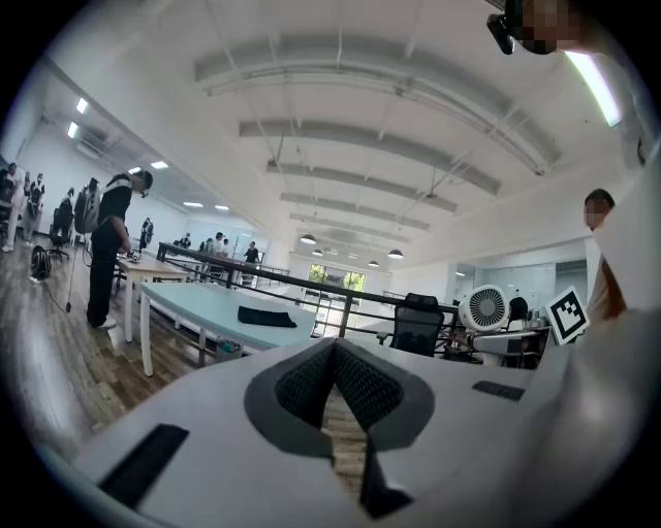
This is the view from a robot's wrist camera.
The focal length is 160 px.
Between the surface at (398, 167) and the surface at (392, 232), the one more in the foreground is the surface at (398, 167).
Of the surface at (418, 132) and the surface at (316, 132), nearest the camera position is the surface at (418, 132).
Of the surface at (418, 168) and the surface at (311, 223), nearest the camera position is the surface at (418, 168).
The depth of the surface at (279, 228) is five hundred seventy-nine centimetres.
Measured in 3D, the distance from the surface at (311, 223) to the surface at (418, 132) is four hundred sixty-one centimetres.
The distance separating the surface at (279, 228) and the surface at (392, 232) is roughly four hundred forty-six centimetres.
